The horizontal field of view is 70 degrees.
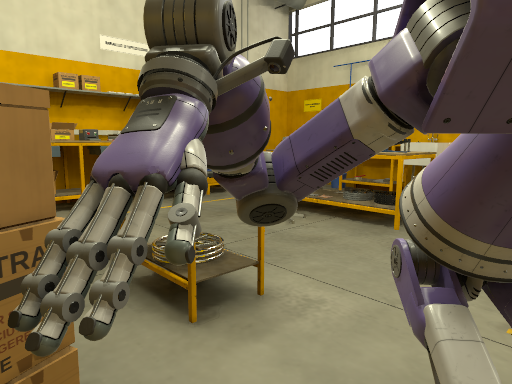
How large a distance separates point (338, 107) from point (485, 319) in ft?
6.06

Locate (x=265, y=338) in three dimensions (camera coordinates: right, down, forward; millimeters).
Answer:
(42, 652, 1613)

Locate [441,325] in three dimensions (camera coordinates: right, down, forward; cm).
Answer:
(29.1, 20.9, 56.8)

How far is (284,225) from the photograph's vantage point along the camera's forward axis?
3.77 metres

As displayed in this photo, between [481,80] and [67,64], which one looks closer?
[481,80]

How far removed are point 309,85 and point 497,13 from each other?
7.53 meters

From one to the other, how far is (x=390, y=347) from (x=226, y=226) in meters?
2.35

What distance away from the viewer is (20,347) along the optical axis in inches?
31.58

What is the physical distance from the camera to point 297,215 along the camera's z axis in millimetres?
4126

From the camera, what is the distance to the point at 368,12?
6524mm

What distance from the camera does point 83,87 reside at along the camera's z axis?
4.80 meters

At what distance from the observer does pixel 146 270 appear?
2.44 m

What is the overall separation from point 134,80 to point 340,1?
13.779 feet

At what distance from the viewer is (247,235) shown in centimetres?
336.4

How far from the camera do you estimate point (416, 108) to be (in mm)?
396

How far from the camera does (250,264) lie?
1990 mm

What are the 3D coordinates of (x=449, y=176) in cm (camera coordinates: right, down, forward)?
(30.1, -2.4, 56.3)

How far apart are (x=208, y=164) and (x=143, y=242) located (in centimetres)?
22.7

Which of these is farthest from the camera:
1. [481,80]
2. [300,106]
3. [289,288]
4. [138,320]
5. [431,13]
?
[300,106]

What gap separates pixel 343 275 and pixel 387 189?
176.18 inches

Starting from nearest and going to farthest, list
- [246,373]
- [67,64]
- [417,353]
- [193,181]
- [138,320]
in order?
[193,181] → [246,373] → [417,353] → [138,320] → [67,64]

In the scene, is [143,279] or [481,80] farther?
[143,279]

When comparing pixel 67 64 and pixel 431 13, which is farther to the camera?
pixel 67 64
